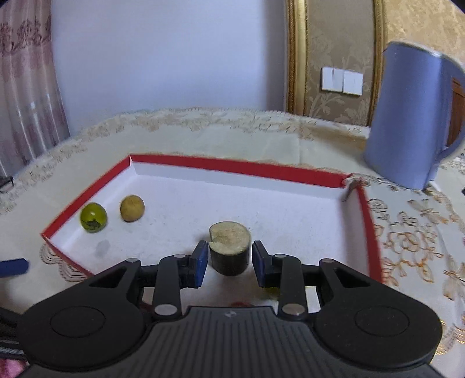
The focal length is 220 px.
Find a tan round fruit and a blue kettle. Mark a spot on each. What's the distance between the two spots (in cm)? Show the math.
Tan round fruit: at (132, 208), depth ≈ 21.6 cm
Blue kettle: at (407, 128), depth ≈ 22.9 cm
Gap across the image ≈ 38.1 cm
Depth gap = 22.9 − 21.6 = 1.3 cm
Total distance = √(gap across the image² + depth gap²) = √(38.1² + 1.3²) = 38.1 cm
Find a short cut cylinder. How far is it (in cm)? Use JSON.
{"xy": [230, 250], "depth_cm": 15.6}
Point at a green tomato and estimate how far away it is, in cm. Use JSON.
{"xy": [94, 217], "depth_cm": 19.9}
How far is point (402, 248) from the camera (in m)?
0.18
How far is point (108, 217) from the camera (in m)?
0.24
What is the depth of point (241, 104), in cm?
85.5
